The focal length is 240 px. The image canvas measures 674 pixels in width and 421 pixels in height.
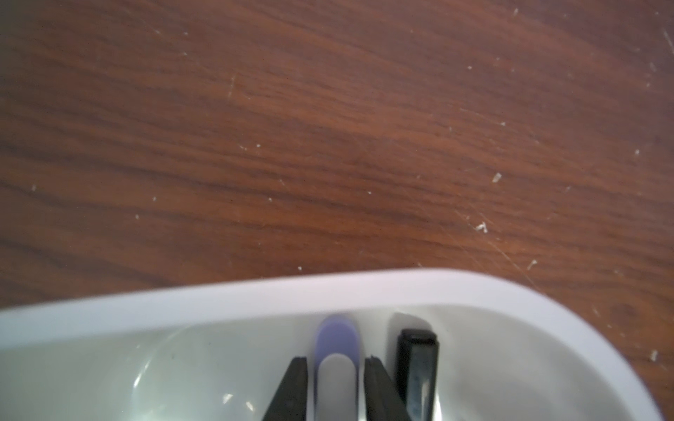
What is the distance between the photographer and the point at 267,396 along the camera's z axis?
9.9 cm

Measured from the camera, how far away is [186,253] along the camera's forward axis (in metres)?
0.100

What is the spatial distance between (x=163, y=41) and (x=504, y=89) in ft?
0.519

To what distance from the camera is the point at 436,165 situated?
0.364ft

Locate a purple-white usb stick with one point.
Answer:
(337,338)

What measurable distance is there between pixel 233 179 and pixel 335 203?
0.046 meters

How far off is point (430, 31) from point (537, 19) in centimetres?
5.7

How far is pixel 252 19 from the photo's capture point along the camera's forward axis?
10.6cm

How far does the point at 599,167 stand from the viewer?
11.8 centimetres

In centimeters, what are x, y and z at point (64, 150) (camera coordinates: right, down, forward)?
(-11.3, -2.9, 9.8)

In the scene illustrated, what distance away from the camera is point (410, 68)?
0.366 feet

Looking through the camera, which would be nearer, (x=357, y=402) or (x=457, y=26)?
(x=357, y=402)

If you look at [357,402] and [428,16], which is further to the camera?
[428,16]

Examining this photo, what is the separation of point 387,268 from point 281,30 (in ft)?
0.367

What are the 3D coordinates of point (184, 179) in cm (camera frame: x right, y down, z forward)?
(-6.6, -1.8, 10.1)

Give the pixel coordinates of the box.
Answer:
[255,295]

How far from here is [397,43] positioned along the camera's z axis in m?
0.111

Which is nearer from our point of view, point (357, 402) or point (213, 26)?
point (357, 402)

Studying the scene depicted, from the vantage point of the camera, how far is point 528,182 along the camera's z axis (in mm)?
115
